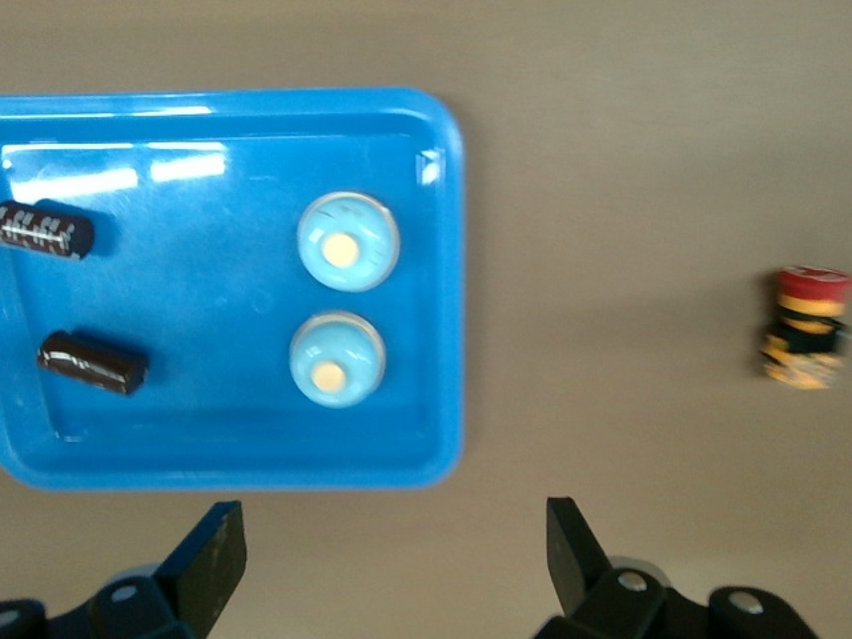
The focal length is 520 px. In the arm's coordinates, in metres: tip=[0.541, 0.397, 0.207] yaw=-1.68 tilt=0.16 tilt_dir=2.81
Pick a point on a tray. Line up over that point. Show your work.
Tray: at (196, 185)
Where the gripper would land: (420, 326)
Gap right in the image ≈ -0.146 m
Gap up in the image ≈ 0.100 m
Image right, in the arm's axes = (cos(yaw), sin(yaw)) = (cos(-1.68), sin(-1.68)) = (-0.109, -0.994)
Image up, in the arm's axes = (-sin(yaw), cos(yaw)) = (0.994, -0.109)
Move = gap right × image right + gap up × image up = -0.146 × (-0.109, -0.994) + 0.100 × (0.994, -0.109) = (0.115, 0.134) m
Goal = tip + move = (0.541, 0.397) + (0.115, 0.134) = (0.656, 0.531) m
Distance to move = √(0.115² + 0.134²) = 0.177 m
Lined up already (within 0.02 m)? 0.177 ≥ 0.02, so no
